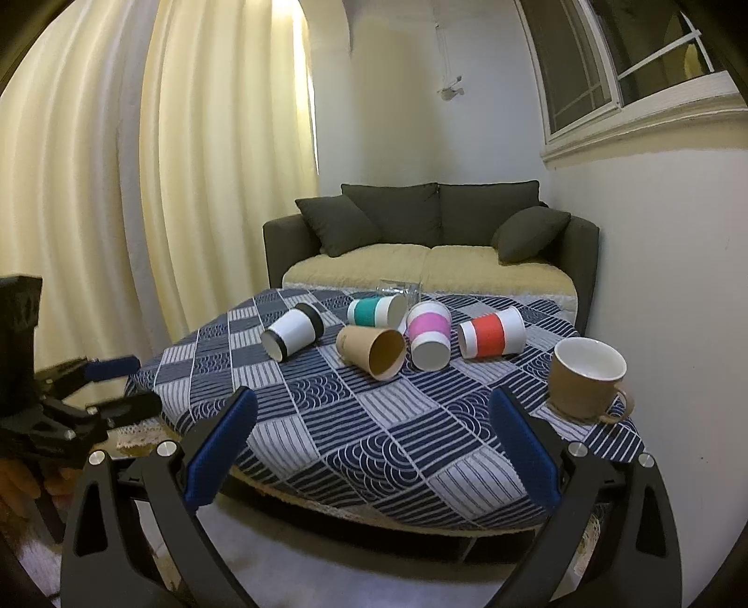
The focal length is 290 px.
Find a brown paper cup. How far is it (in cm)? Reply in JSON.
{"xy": [372, 351], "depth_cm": 38.5}
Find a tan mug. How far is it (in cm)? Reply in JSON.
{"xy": [587, 379], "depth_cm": 22.5}
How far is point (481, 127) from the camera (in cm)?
127.3
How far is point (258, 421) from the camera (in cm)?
30.4
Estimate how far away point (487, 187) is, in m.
1.274
